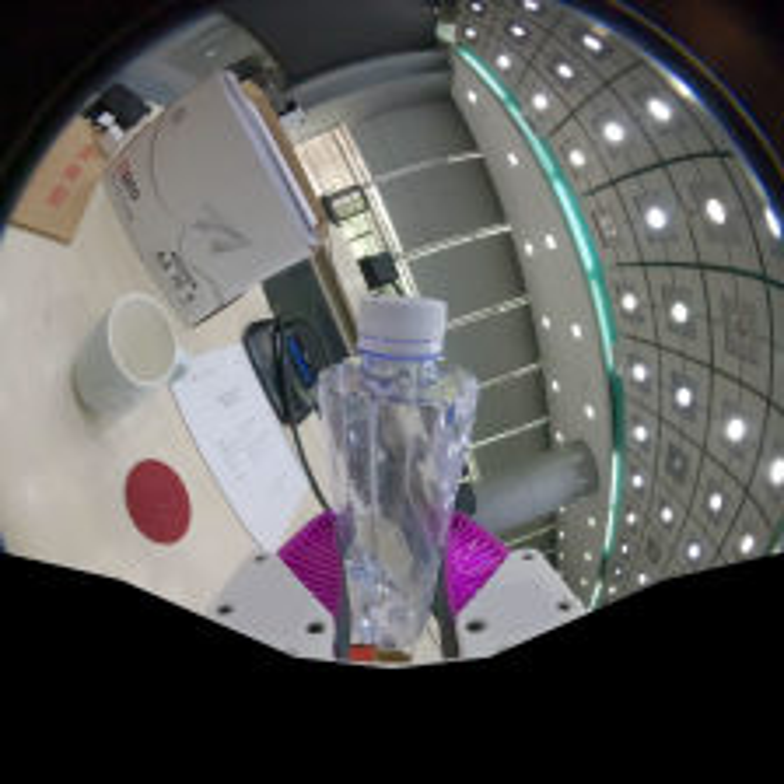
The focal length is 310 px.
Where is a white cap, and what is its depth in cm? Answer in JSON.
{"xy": [386, 323], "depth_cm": 8.9}
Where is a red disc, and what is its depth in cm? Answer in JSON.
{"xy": [155, 498], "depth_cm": 22.7}
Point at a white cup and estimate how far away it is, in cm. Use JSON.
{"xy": [138, 351], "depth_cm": 21.2}
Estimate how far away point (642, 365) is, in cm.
229.0
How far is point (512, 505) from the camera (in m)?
4.276
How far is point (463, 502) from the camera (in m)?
3.555
